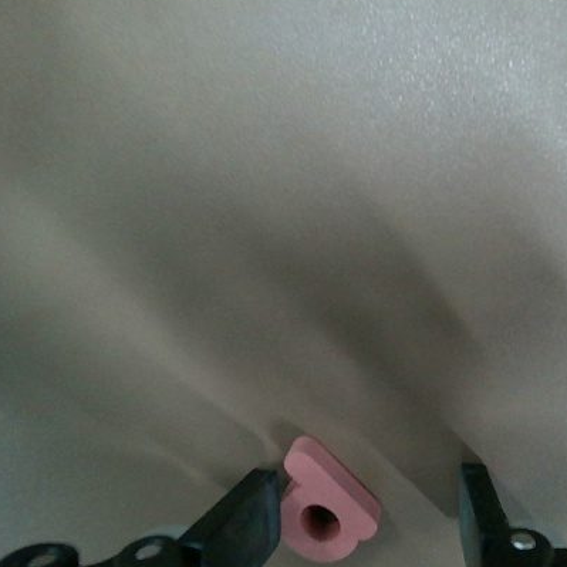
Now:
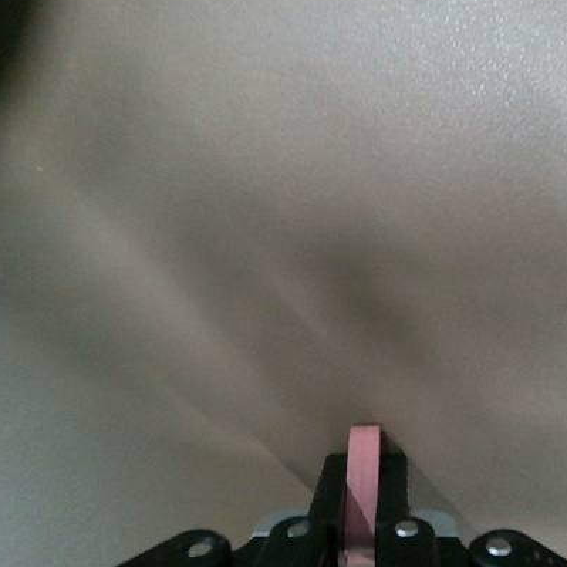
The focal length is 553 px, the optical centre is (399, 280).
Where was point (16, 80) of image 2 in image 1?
out of view
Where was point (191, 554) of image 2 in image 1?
on the gripper
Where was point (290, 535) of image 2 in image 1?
on the gripper
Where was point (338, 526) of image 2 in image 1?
on the gripper
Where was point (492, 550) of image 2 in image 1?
on the gripper
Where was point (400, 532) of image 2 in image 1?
on the gripper
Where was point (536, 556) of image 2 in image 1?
on the gripper
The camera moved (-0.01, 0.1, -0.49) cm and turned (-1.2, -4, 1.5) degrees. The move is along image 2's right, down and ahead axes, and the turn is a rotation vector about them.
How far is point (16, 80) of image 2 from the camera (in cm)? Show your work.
In image 1: out of view, so can't triangulate
Estimated depth ≈ 14.0 cm
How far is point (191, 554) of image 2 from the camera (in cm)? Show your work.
In image 1: it moves with the camera, so can't triangulate
Estimated depth ≈ 10.7 cm
